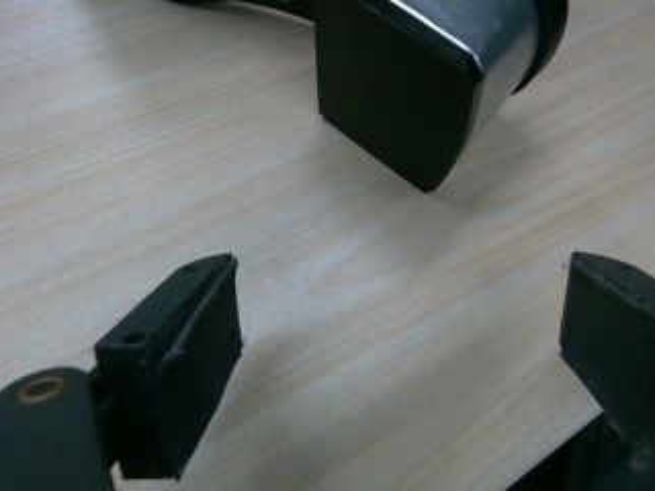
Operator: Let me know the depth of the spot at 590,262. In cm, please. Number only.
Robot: 7
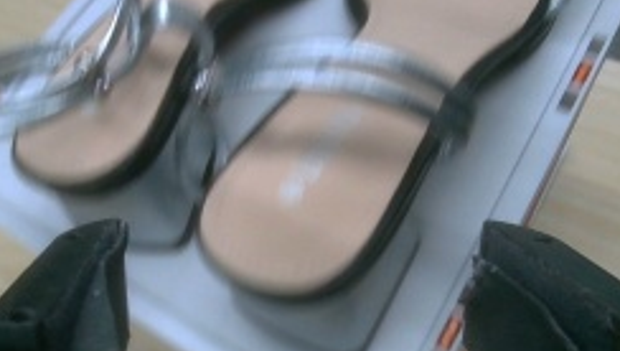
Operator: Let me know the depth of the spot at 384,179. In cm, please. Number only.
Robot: 18
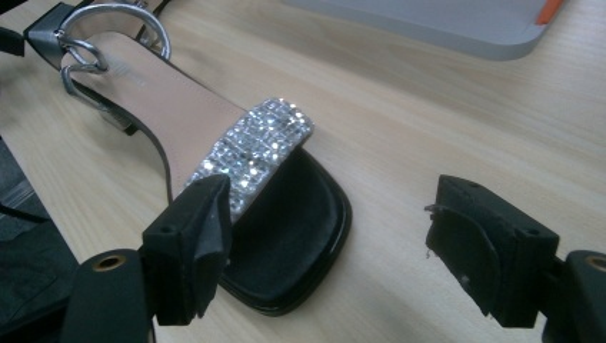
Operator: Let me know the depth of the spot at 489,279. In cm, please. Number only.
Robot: 7
